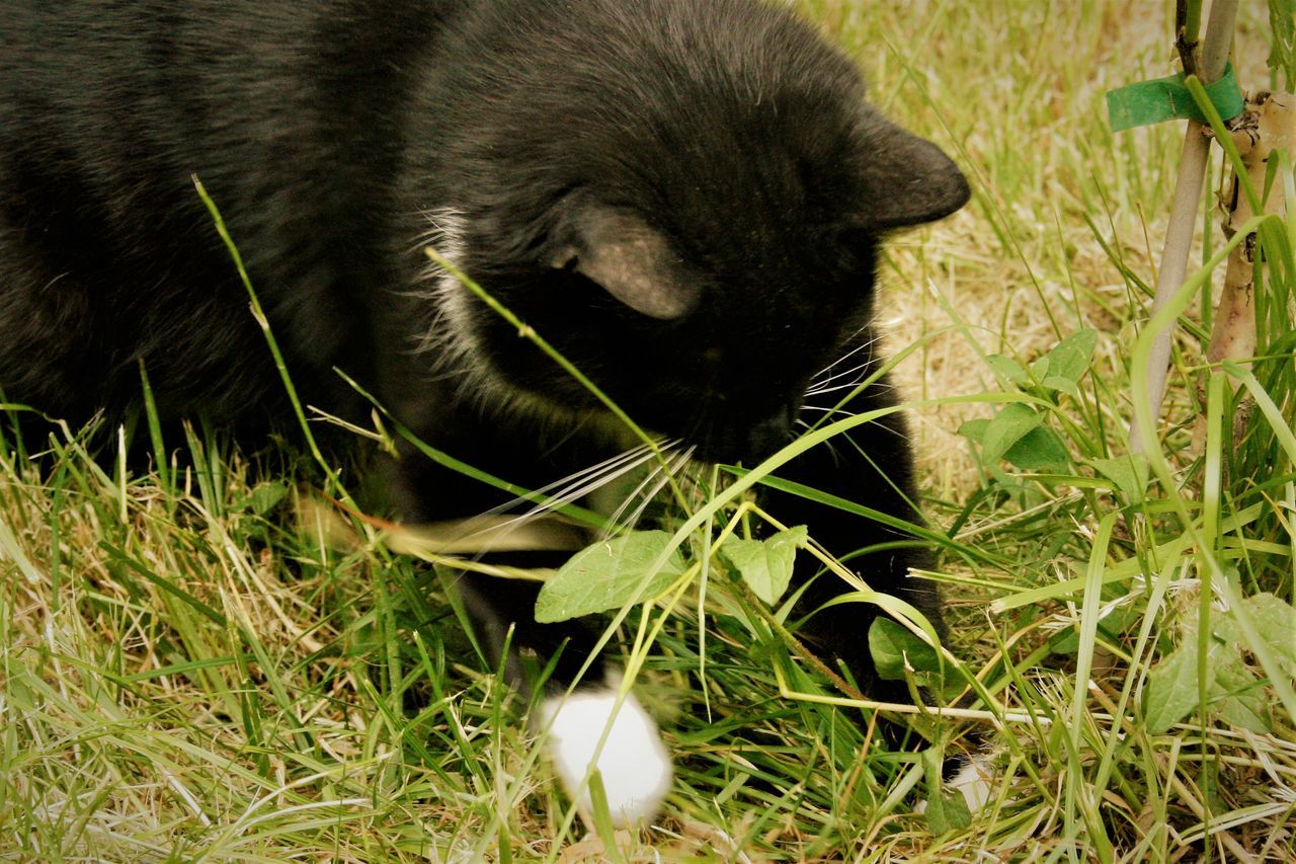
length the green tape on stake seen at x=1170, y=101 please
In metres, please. 0.050 m
